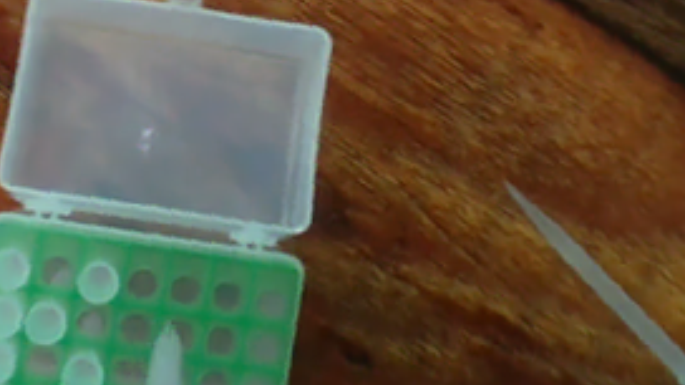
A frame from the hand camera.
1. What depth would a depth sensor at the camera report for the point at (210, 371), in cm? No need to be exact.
Approximately 44 centimetres.
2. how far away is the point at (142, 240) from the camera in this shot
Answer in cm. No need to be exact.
Approximately 43 centimetres.
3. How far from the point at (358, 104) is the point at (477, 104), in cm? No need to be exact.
Approximately 6 centimetres.
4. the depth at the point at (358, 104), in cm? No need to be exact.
Approximately 58 centimetres.
